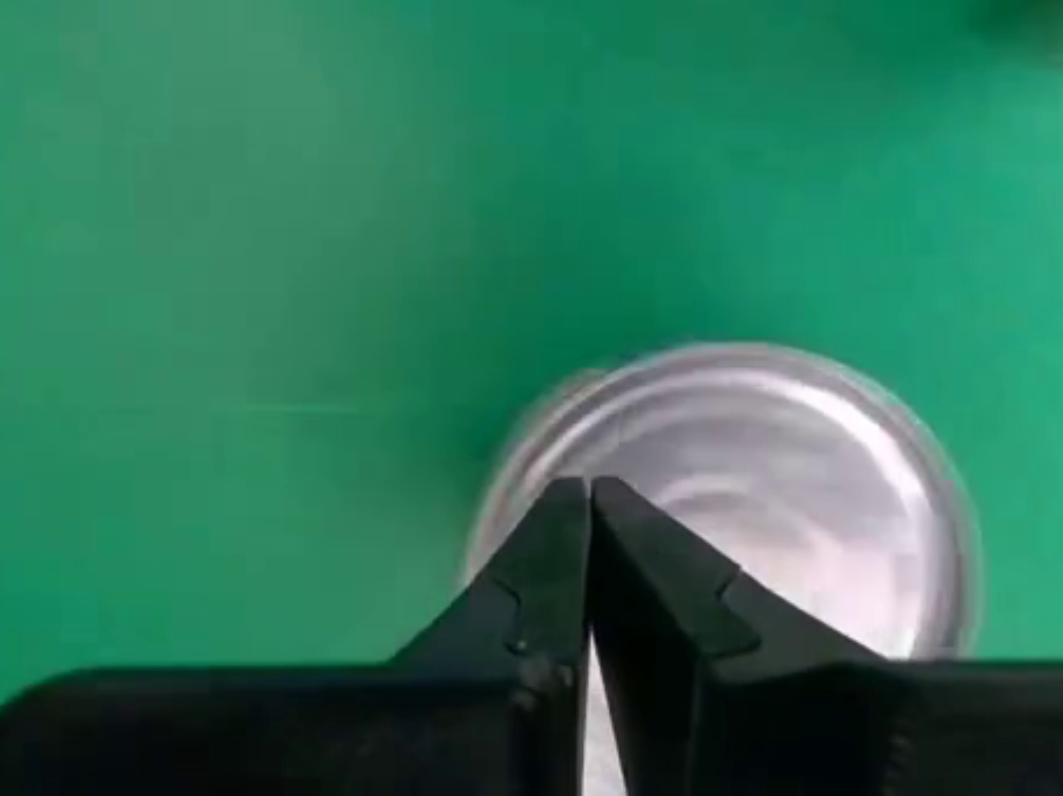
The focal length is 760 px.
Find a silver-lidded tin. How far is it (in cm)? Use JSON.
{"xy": [787, 482], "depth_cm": 15.2}
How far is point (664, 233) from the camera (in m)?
0.147
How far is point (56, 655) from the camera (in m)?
0.154
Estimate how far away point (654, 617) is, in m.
0.069
